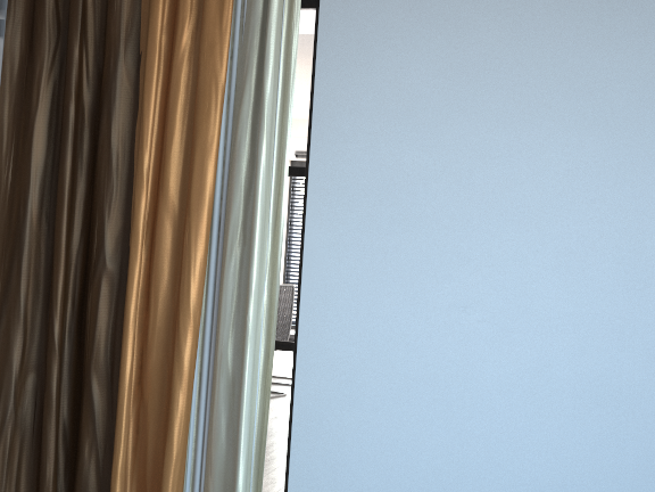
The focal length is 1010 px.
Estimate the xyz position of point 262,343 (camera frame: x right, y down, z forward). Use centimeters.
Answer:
(-17, 26, 270)

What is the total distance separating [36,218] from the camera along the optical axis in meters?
2.77

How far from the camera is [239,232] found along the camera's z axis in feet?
8.82

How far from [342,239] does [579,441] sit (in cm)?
79

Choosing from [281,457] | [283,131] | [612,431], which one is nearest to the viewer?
[612,431]

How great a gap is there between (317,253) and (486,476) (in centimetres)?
73

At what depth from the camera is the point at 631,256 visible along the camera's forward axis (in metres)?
2.51

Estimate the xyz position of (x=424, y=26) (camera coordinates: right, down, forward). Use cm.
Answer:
(26, -58, 265)

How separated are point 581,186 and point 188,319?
107cm

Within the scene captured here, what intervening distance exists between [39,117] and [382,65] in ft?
3.14

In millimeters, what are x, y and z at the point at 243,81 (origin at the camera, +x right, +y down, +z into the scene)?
(-225, -441, 2697)

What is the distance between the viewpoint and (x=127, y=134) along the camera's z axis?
2.78m

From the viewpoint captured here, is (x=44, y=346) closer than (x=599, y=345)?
No

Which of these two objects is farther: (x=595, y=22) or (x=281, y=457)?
(x=281, y=457)

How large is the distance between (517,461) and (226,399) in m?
0.77

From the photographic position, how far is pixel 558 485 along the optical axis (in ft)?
8.37

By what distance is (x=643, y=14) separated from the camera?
8.25 ft

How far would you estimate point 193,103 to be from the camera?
2742 mm

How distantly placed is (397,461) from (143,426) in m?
0.69

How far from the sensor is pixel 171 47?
2.76 m

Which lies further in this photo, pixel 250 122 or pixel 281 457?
pixel 281 457

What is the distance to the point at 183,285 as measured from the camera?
267 cm

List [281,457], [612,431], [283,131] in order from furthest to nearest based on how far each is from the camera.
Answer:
[281,457]
[283,131]
[612,431]
